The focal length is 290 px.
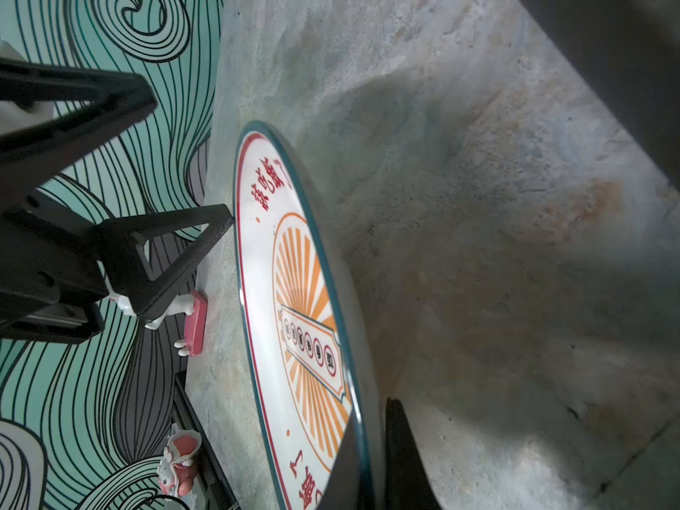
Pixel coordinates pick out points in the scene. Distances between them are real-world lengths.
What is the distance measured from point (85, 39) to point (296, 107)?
0.33 metres

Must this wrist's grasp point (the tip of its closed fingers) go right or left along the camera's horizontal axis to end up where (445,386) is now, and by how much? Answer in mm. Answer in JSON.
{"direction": "right", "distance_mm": 35}

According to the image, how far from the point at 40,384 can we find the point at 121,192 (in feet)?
0.79

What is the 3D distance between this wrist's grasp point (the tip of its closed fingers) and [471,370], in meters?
0.05

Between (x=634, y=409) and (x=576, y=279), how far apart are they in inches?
1.47

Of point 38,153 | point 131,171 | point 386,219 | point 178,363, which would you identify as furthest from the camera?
point 178,363

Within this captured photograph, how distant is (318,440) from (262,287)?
0.316ft

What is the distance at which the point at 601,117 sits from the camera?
0.08 metres

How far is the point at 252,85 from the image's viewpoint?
30.7cm

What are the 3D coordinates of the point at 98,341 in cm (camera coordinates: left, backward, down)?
(32.1, -43.4, 10.9)

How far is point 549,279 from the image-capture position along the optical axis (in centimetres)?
9.1

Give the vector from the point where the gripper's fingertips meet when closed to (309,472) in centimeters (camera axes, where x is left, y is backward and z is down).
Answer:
(2.7, -6.6, 6.1)

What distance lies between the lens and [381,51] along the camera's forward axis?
161 mm

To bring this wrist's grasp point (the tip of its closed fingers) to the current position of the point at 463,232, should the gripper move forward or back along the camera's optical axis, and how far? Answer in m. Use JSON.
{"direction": "forward", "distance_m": 0.022}

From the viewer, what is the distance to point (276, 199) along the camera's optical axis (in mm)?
155

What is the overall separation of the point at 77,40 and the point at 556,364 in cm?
54.8

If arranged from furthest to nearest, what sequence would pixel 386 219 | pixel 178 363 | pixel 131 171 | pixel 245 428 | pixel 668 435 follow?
pixel 178 363
pixel 131 171
pixel 245 428
pixel 386 219
pixel 668 435

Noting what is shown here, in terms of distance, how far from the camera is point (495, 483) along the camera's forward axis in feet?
0.34

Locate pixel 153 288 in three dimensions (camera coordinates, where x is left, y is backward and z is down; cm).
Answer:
(11.4, -19.6, 1.9)

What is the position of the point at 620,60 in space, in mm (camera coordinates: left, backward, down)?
(-87, -77, -57)

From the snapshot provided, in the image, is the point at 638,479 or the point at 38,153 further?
the point at 38,153

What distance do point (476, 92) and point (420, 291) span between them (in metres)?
0.09

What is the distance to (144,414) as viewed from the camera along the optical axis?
48.0 cm

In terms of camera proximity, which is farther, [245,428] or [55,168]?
[245,428]

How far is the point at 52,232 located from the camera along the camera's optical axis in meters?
0.17

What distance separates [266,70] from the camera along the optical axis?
280 millimetres

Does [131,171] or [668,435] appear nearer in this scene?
[668,435]
